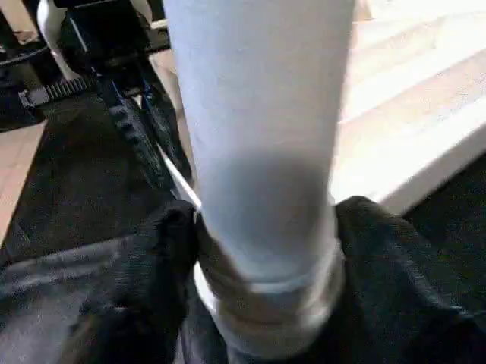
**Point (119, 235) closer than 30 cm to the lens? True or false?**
True

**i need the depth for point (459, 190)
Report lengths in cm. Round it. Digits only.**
20

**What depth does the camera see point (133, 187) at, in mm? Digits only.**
225

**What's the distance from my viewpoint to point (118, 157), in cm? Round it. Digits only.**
25

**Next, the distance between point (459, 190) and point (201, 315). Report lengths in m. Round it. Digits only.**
0.19

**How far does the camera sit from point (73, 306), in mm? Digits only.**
160

